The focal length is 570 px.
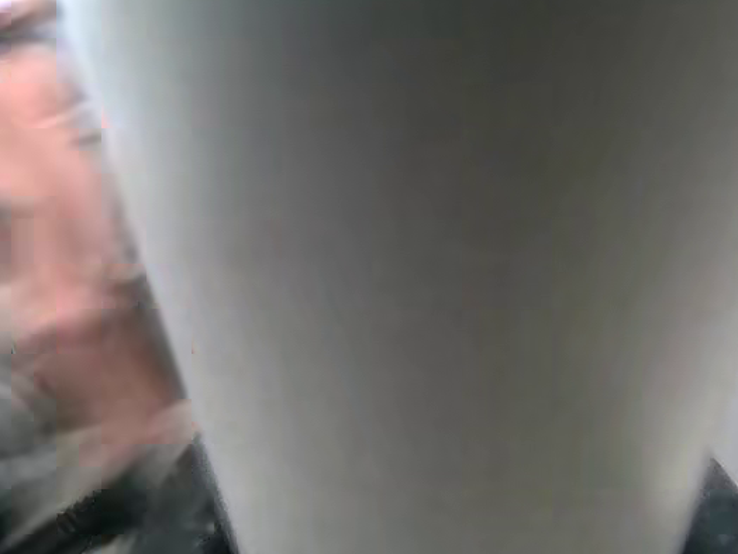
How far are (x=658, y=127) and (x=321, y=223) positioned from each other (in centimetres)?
2.6

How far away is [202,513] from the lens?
0.207 feet

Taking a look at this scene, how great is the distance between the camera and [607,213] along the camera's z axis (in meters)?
0.044

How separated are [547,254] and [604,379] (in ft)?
0.047

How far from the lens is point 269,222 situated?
1.87 inches

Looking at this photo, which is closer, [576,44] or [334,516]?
[576,44]

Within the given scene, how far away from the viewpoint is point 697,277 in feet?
0.161

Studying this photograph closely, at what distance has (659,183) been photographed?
44 mm

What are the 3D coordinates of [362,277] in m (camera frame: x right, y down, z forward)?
(-0.001, 0.000, 0.048)

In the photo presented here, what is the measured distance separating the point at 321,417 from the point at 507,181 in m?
0.028

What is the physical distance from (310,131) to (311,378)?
0.075 ft

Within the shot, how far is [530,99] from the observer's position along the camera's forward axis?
40 mm

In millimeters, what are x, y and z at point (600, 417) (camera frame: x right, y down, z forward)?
(22, 13, 53)

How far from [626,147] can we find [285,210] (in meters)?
0.027

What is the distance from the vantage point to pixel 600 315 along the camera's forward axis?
1.89 inches

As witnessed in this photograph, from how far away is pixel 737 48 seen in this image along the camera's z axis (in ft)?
0.131

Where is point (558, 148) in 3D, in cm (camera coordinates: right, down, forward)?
(1.4, -0.9, 4.2)

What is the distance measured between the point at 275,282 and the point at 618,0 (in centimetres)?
3.4

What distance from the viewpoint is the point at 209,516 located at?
0.206 feet
